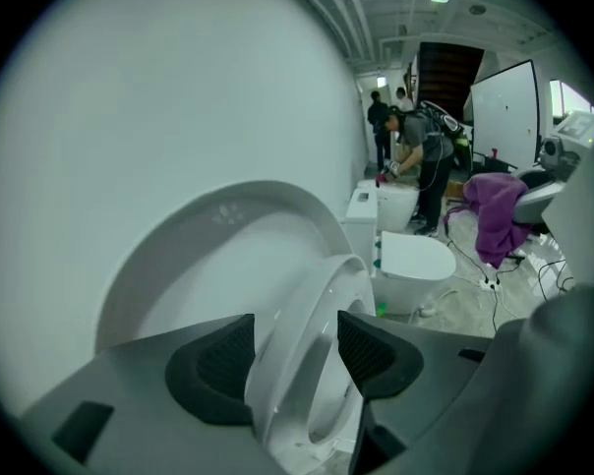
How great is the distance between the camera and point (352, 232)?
24.50 inches

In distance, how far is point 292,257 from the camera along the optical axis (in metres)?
0.21

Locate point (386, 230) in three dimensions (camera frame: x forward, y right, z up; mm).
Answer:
(1655, 1074, 84)

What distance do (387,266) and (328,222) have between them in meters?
0.66

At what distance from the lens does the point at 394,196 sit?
1.37 metres

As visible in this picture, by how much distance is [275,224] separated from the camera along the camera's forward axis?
0.620ft

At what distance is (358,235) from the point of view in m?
0.62

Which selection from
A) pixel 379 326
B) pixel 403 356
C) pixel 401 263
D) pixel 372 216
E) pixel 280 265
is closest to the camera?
pixel 403 356

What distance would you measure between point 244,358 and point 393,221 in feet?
6.22

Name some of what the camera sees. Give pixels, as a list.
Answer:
- toilet seat [305,314]

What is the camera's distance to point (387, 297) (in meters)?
0.77

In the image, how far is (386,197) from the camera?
141.6 centimetres

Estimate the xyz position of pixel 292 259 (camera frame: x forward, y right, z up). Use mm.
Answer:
(214, -6, -31)

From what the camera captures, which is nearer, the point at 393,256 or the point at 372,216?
the point at 372,216

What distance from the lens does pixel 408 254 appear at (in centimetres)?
72.8

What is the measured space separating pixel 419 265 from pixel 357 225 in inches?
17.25

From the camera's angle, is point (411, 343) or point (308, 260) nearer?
point (411, 343)

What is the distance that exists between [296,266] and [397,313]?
101.9 cm
